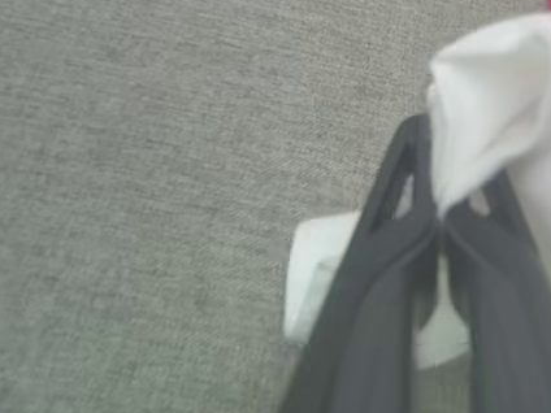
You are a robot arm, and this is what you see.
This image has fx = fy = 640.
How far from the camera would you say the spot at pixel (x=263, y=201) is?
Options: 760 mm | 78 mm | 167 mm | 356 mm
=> 167 mm
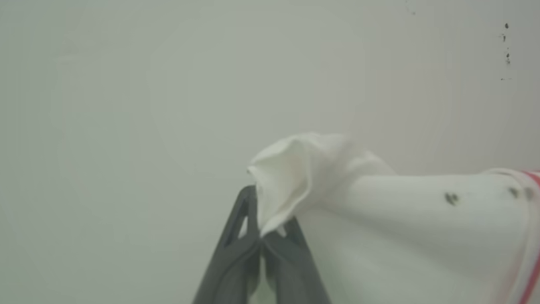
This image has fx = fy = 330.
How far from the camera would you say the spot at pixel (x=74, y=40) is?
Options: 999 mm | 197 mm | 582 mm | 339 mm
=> 339 mm
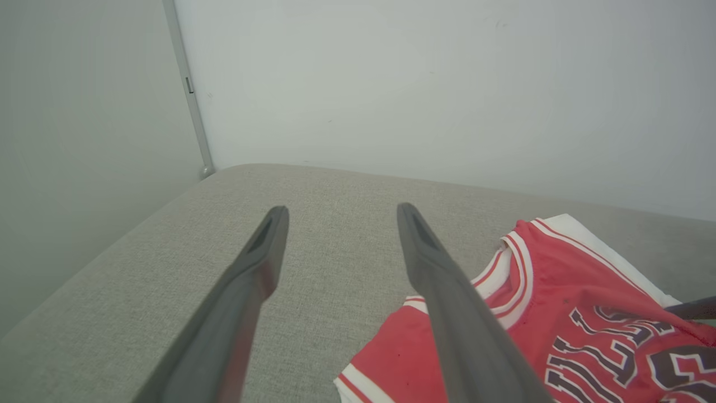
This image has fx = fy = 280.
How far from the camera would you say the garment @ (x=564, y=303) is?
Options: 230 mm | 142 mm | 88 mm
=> 230 mm
